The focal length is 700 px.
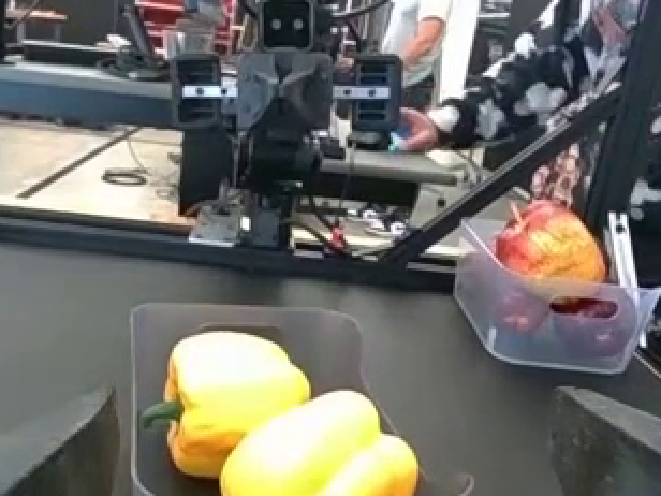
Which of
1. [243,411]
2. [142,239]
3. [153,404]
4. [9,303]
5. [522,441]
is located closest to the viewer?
[243,411]

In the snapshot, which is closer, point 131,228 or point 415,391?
point 415,391

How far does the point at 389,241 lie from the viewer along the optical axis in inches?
33.71

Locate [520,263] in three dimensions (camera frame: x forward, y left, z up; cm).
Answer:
(60.6, -16.0, -1.4)

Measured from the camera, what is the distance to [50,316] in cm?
56.6

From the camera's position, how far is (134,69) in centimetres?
110.3

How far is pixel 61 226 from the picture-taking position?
2.462 ft

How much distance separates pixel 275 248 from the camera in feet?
2.523

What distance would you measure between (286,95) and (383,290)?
0.274 metres

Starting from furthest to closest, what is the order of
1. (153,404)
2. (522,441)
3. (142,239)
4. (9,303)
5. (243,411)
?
(142,239), (9,303), (522,441), (153,404), (243,411)

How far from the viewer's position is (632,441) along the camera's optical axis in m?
0.087

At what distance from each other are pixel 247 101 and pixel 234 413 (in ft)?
0.958

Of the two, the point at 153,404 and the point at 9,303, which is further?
the point at 9,303

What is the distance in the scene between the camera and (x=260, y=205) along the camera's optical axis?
2.491 ft

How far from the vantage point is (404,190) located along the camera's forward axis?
1.166 meters

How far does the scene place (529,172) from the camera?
2.515ft

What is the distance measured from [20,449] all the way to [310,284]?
657 millimetres

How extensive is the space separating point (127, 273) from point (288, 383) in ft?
1.190

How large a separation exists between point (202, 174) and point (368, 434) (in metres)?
0.852

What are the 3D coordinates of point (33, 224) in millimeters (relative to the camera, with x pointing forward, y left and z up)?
(744, 328, 26)

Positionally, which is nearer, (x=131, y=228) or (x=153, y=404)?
(x=153, y=404)

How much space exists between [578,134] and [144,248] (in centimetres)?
47.6

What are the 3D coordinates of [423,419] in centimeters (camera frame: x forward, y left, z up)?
(49.5, -6.5, -12.3)
